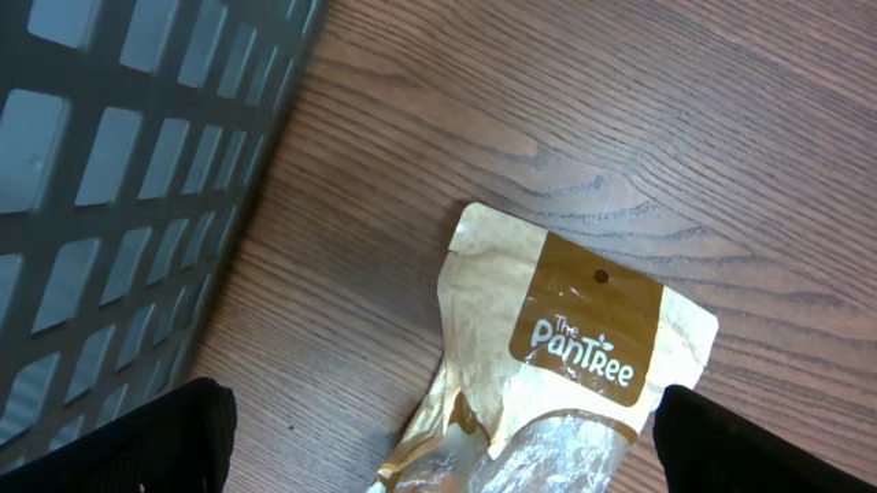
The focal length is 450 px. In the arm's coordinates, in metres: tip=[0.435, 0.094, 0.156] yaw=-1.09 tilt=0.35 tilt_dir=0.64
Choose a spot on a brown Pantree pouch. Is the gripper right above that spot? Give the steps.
Brown Pantree pouch: at (573, 336)
Going straight down, the gripper lands at: (452, 286)
Offset right in the picture ≈ 0.057 m
Offset up in the picture ≈ -0.020 m
Picture right, in the arm's axes = (cos(yaw), sin(yaw)) = (cos(-1.09), sin(-1.09)) = (0.462, -0.887)
Picture up, in the arm's axes = (-sin(yaw), cos(yaw)) = (0.887, 0.462)
Move = offset right × picture right + offset up × picture up = 0.057 × (0.462, -0.887) + (-0.020) × (0.887, 0.462) = (0.009, -0.060) m
Goal = tip + move = (0.435, 0.094) + (0.009, -0.060) = (0.444, 0.034) m
Length of the move = √(0.009² + (-0.060)²) = 0.061 m
Lined up (within 0.02 m)? 0.061 ≥ 0.02, so no
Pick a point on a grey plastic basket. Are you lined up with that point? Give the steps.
Grey plastic basket: at (147, 82)
Going straight down, the gripper lands at: (452, 286)
Offset right in the picture ≈ -0.075 m
Offset up in the picture ≈ 0.072 m
Picture right, in the arm's axes = (cos(yaw), sin(yaw)) = (cos(-1.09), sin(-1.09)) = (0.462, -0.887)
Picture up, in the arm's axes = (-sin(yaw), cos(yaw)) = (0.887, 0.462)
Move = offset right × picture right + offset up × picture up = -0.075 × (0.462, -0.887) + 0.072 × (0.887, 0.462) = (0.029, 0.100) m
Goal = tip + move = (0.435, 0.094) + (0.029, 0.100) = (0.464, 0.194) m
Length of the move = √(0.029² + 0.100²) = 0.104 m
Lined up (within 0.02 m)? 0.104 ≥ 0.02, so no
